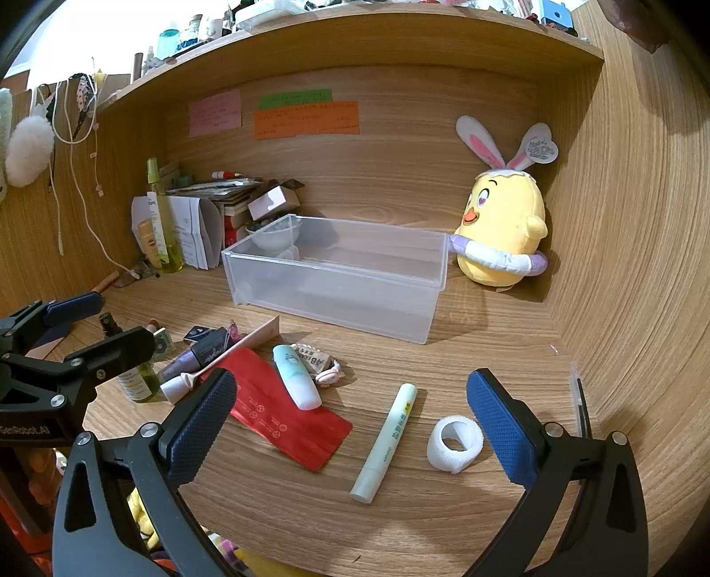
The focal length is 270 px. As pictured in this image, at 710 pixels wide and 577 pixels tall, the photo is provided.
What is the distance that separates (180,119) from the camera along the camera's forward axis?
1.448 feet

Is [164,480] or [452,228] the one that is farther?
[452,228]

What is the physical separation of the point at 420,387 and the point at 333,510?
0.433ft

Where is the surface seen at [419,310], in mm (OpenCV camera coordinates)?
(67, 15, 259)

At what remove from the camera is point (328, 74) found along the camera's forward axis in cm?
36.3

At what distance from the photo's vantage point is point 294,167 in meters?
0.470

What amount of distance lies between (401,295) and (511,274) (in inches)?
6.84

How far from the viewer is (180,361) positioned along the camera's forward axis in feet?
0.735

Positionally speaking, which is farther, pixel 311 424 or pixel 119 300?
pixel 119 300

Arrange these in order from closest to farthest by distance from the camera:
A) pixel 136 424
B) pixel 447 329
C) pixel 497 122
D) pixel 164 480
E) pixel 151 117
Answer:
pixel 164 480 < pixel 136 424 < pixel 447 329 < pixel 497 122 < pixel 151 117

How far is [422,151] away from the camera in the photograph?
0.409m

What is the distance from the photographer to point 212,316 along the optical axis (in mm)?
322

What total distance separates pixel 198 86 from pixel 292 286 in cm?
44.6

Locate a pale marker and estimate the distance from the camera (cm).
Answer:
(388, 441), 17.2 cm

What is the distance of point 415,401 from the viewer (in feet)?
0.718

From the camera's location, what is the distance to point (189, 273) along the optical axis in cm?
42.7

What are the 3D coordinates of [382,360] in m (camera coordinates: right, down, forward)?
(0.031, 0.064, 0.262)

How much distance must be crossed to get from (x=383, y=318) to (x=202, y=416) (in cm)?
22.3
